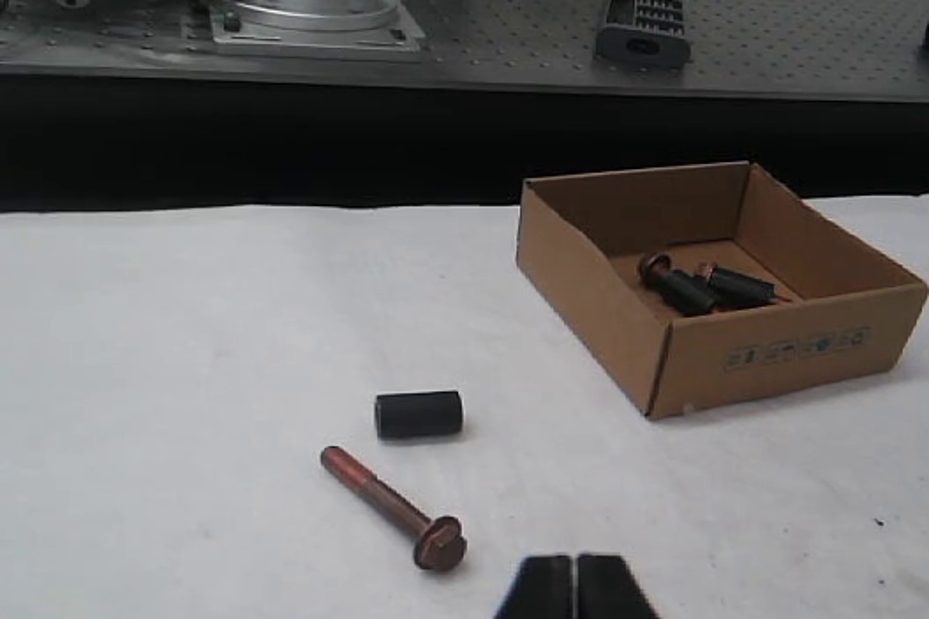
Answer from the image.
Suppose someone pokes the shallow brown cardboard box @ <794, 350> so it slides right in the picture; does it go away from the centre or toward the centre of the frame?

away from the centre

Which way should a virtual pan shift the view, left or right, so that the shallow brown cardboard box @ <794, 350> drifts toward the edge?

left

